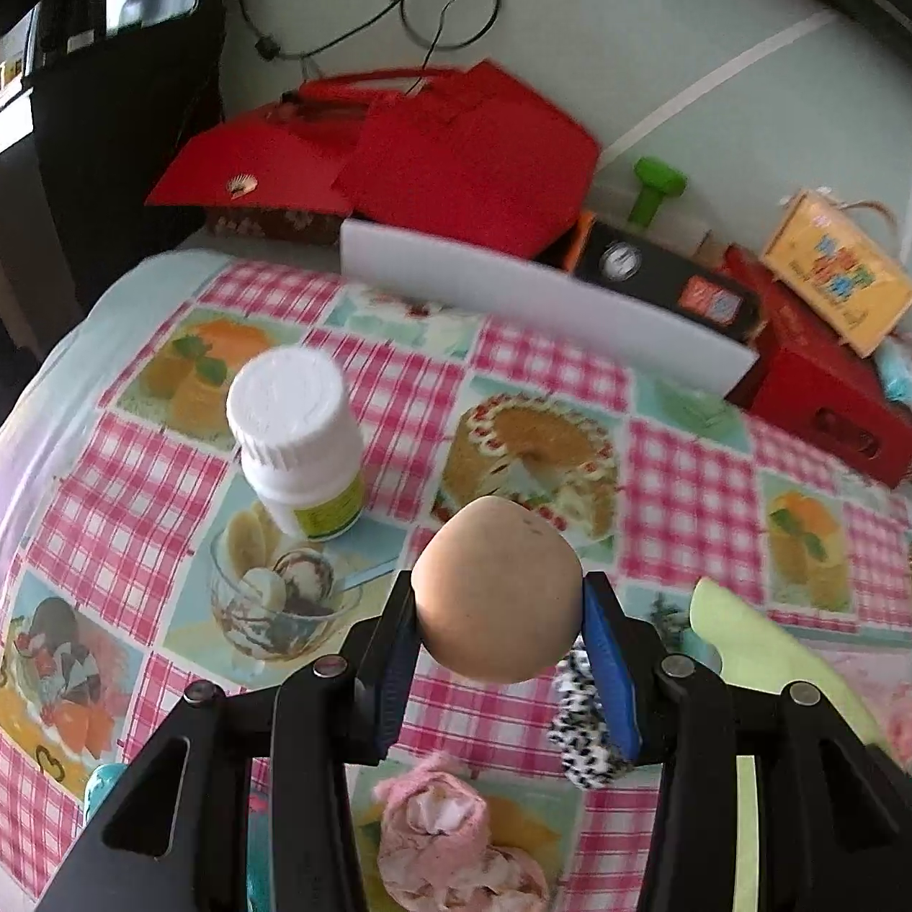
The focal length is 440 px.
**Question:** If the arm slides the white pill bottle at (293,426) to the left in the image, does that move it away from or toward the round beige puff?
**Answer:** away from

**Question:** A tray lid slides in from the camera's right side. Which is hidden last: the white pill bottle at (293,426) or the round beige puff?
**Answer:** the white pill bottle

**Question:** Ranked by vertical place in the image, with rank 1 nearest the top edge, which of the white pill bottle at (293,426) or the round beige puff has the lower-numbered rank?
**Answer:** the white pill bottle

